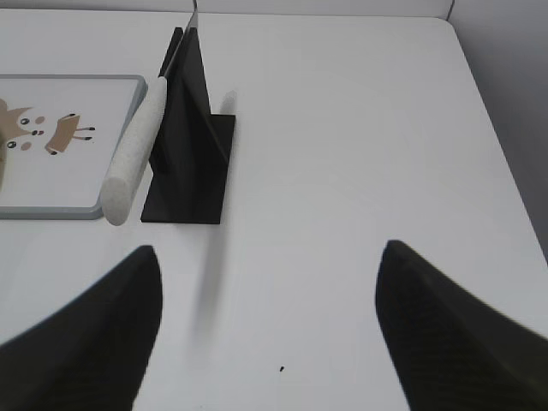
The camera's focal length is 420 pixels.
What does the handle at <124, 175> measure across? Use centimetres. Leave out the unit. 2.0
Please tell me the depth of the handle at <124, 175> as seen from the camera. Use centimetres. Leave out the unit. 25.8
